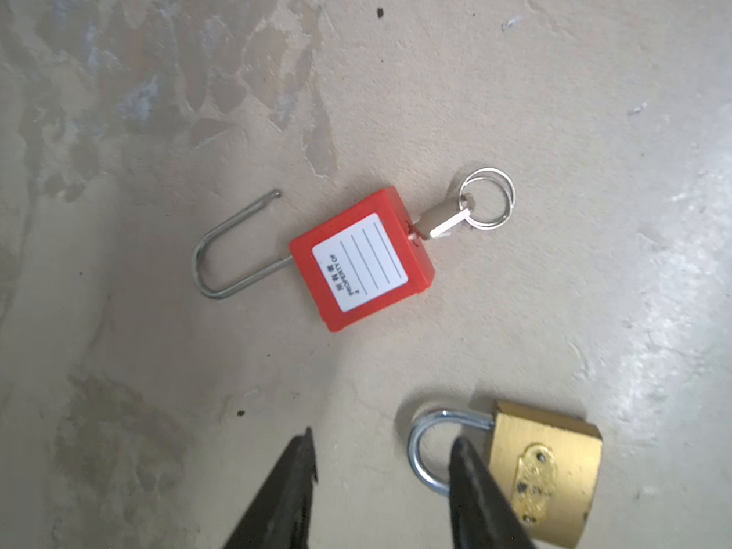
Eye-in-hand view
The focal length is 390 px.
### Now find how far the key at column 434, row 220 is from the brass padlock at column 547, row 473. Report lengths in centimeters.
Approximately 10.0 centimeters.

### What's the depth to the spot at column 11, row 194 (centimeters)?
I'd say 21.3 centimeters.

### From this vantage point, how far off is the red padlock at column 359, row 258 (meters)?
That's 0.149 meters.

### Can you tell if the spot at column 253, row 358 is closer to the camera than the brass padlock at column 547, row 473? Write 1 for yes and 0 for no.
0

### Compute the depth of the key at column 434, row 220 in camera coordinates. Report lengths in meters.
Approximately 0.157 meters.

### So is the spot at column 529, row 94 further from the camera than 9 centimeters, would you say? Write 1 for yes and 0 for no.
1

